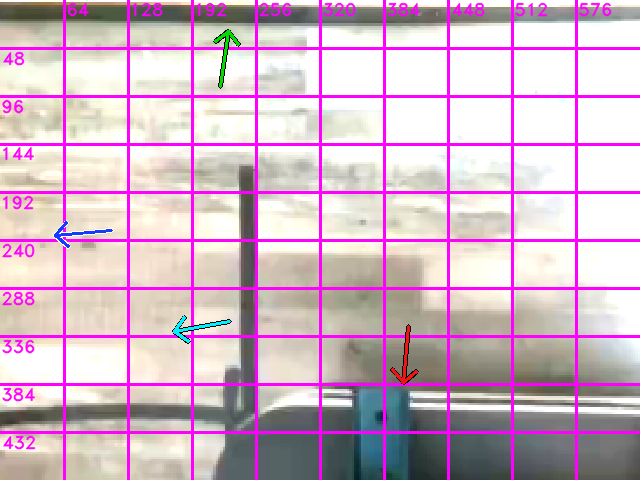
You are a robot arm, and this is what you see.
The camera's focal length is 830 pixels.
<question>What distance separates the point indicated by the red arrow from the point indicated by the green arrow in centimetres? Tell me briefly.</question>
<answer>Approximately 46.7 centimeters.</answer>
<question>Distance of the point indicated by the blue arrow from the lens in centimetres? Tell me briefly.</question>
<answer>103.8 centimeters or so.</answer>
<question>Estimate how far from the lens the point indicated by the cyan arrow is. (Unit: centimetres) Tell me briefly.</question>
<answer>I'd say 100.6 centimeters.</answer>
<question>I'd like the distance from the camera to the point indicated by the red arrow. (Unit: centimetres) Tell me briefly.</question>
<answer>95.5 centimeters, roughly.</answer>
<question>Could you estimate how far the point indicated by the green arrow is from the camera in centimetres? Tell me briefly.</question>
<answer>About 101.4 centimeters.</answer>
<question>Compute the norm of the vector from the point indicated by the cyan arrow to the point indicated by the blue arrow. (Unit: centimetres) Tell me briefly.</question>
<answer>18.9 centimeters or so.</answer>
